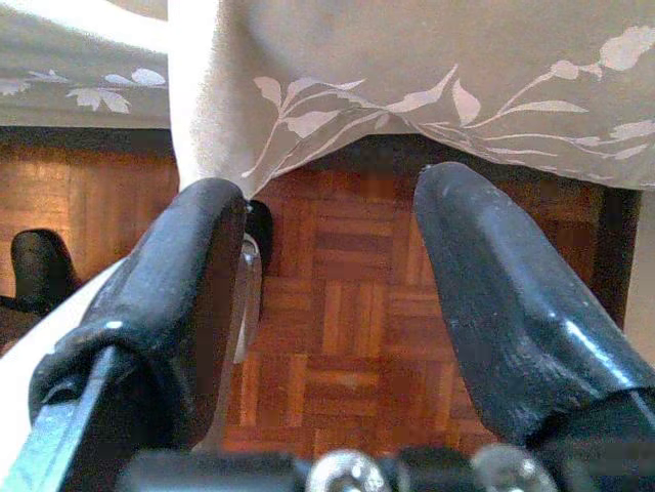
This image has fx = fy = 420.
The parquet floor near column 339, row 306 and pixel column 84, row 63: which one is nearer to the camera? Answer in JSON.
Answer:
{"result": "pixel column 84, row 63"}
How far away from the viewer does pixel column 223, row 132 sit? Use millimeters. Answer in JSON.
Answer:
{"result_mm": 177}
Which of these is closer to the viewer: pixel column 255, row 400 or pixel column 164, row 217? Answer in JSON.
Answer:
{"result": "pixel column 164, row 217"}
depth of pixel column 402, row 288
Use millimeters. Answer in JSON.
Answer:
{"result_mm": 686}
